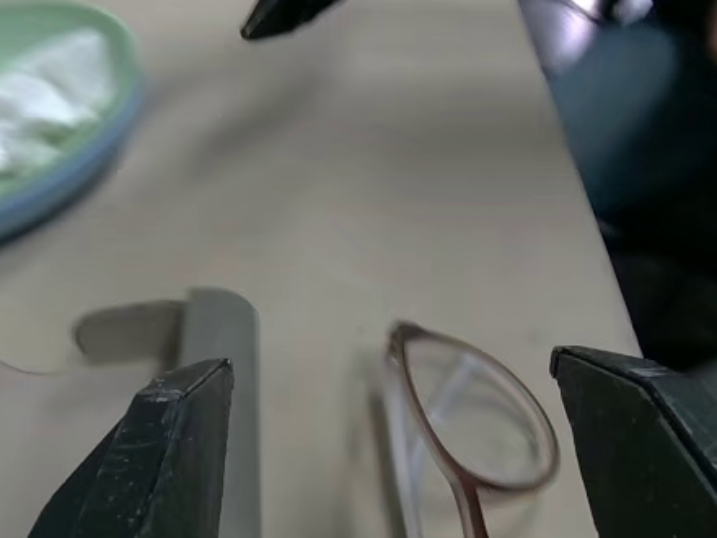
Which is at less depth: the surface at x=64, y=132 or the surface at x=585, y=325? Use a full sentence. In this photo, of the surface at x=64, y=132 and the surface at x=585, y=325, the one closer to the camera is the surface at x=585, y=325.
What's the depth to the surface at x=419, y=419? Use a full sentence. Seen from the camera, the surface at x=419, y=419 lies at a depth of 0.190 meters.
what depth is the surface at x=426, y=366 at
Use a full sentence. The surface at x=426, y=366 sits 0.204 meters from the camera.
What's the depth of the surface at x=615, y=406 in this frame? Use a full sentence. The scene depth at the surface at x=615, y=406 is 0.086 meters.
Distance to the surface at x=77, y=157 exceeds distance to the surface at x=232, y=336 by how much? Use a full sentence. The surface at x=77, y=157 is farther from the camera than the surface at x=232, y=336 by 0.082 meters.
